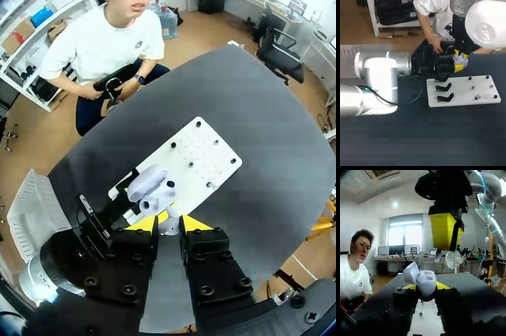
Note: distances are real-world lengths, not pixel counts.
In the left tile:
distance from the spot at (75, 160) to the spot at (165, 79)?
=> Best guess: 361 millimetres.
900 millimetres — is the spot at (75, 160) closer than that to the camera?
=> yes
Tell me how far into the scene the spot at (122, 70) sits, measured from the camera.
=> The depth is 661 millimetres.
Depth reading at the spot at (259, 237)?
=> 294 millimetres from the camera.
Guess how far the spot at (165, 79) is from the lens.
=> Close to 386 millimetres.
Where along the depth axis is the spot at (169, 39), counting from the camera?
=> Looks like 1351 millimetres.
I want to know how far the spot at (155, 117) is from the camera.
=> Roughly 368 millimetres from the viewpoint.
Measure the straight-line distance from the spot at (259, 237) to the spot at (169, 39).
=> 2100 millimetres or so.
